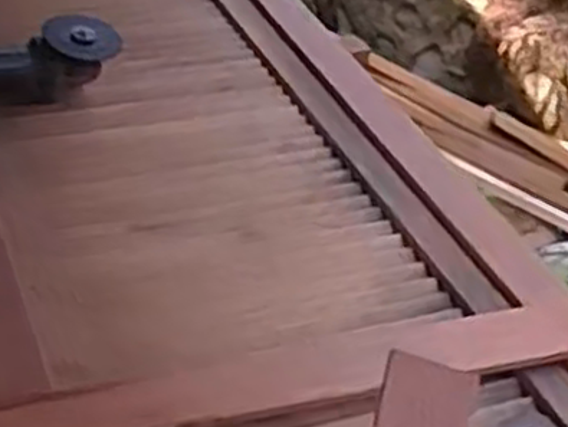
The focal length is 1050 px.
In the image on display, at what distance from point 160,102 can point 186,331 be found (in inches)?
16.59

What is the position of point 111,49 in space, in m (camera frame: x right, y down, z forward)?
(-0.217, -0.206, 1.316)

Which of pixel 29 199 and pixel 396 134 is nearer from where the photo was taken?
pixel 29 199

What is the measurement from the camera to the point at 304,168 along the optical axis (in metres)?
1.251

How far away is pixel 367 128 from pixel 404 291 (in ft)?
0.986

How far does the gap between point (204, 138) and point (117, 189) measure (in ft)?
0.513

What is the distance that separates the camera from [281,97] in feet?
4.527

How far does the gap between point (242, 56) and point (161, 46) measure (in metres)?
0.112

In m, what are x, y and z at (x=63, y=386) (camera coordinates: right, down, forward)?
(-0.189, 0.148, 0.904)

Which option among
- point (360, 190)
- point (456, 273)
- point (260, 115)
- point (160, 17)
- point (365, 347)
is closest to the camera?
point (365, 347)

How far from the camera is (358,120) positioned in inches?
52.54

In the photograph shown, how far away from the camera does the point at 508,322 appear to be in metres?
1.017

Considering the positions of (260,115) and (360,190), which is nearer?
(360,190)

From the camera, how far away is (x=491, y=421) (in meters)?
0.956

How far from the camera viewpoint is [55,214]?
1.120 meters

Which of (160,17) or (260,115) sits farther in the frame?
(160,17)

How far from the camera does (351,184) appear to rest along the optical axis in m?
1.228

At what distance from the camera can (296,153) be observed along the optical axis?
1279 mm

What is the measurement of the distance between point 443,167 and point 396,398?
23.51 inches

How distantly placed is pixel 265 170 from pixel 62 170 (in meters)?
0.235

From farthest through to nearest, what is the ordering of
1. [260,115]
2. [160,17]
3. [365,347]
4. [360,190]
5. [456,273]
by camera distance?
[160,17]
[260,115]
[360,190]
[456,273]
[365,347]

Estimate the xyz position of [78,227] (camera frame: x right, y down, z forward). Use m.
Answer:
(-0.217, 0.015, 1.108)

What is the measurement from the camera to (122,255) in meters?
1.090
